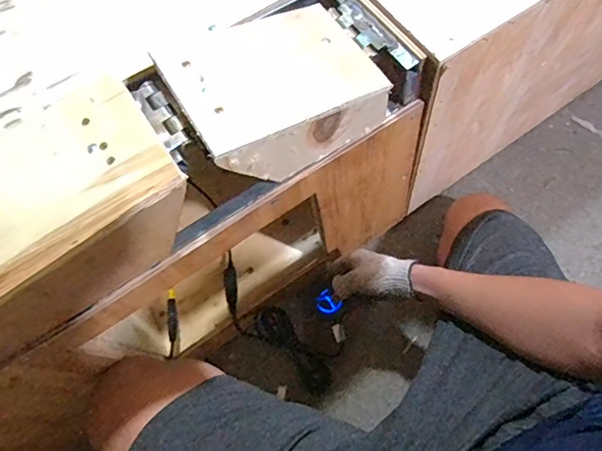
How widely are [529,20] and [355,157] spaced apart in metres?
0.257

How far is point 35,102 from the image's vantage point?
506 mm

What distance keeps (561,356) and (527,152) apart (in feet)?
1.711

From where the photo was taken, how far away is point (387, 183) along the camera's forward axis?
0.678 metres

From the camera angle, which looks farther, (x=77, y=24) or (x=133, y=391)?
(x=133, y=391)

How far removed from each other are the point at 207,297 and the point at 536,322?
521 mm

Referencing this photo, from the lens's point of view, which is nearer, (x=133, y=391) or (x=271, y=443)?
(x=271, y=443)

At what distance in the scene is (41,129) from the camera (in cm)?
44.5

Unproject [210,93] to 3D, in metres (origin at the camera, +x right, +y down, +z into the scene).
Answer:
(-0.082, -0.124, 0.444)

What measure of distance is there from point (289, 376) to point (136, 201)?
492mm

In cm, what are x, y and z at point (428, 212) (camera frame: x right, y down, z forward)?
(24.2, -2.7, 87.2)

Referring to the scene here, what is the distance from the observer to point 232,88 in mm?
449

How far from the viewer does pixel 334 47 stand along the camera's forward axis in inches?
19.24

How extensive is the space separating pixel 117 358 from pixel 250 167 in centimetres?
33.3

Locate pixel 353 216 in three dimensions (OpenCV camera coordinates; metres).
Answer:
(0.081, -0.015, 0.706)

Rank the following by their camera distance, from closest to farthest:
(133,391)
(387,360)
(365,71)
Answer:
(365,71) < (133,391) < (387,360)

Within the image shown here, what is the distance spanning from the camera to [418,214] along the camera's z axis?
0.869 m

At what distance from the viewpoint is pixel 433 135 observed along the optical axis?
0.614 metres

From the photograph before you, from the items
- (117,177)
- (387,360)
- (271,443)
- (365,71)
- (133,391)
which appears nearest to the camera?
(117,177)

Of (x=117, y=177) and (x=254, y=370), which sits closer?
(x=117, y=177)

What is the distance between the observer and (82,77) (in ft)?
1.673

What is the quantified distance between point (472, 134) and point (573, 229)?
297 mm

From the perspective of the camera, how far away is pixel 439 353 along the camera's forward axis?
0.589 meters
